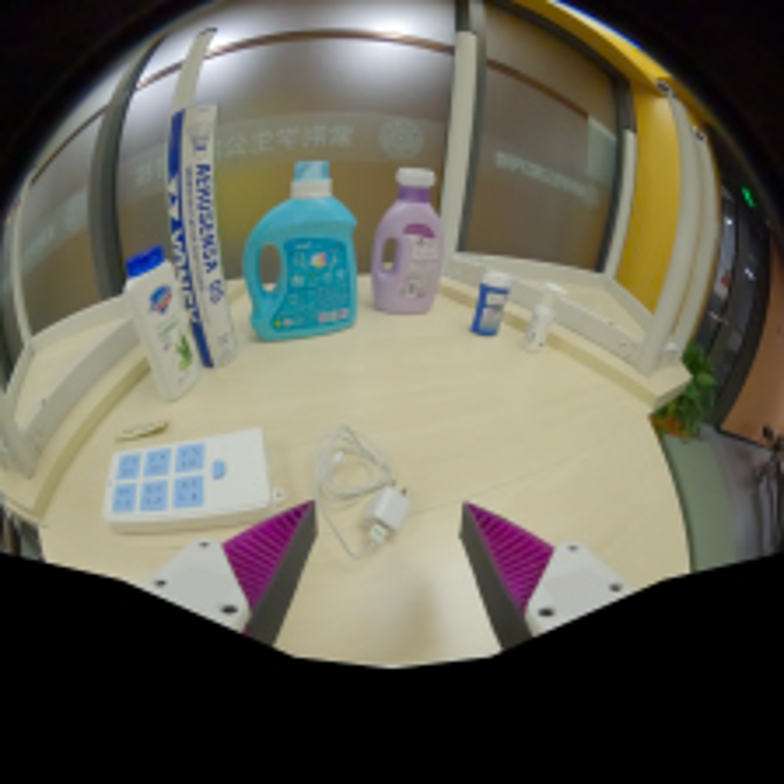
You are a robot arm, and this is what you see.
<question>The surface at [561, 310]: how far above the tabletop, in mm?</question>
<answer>58</answer>
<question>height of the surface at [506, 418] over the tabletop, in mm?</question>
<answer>0</answer>
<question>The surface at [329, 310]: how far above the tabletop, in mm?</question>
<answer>46</answer>
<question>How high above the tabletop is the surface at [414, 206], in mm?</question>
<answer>208</answer>
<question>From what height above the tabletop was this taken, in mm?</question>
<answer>261</answer>
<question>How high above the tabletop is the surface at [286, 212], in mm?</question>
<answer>206</answer>
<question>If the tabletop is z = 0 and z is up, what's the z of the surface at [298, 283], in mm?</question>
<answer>99</answer>
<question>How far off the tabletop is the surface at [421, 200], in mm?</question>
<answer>220</answer>
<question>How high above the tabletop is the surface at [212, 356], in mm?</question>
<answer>22</answer>
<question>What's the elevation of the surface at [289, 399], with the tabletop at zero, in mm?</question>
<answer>0</answer>
